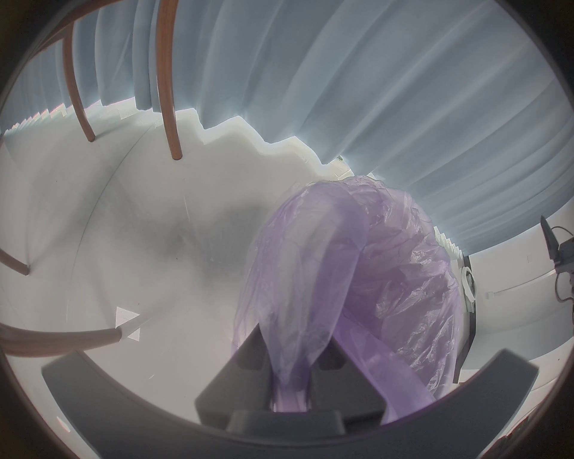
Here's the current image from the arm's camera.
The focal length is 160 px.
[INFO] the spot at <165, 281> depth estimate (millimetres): 241
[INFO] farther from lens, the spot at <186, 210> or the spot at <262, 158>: spot at <262, 158>
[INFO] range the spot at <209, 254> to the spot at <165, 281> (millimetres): 105
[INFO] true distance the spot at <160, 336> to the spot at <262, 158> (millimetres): 515
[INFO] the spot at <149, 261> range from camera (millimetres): 239
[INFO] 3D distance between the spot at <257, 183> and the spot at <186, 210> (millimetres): 196
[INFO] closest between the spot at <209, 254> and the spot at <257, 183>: spot at <209, 254>
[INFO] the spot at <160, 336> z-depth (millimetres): 199
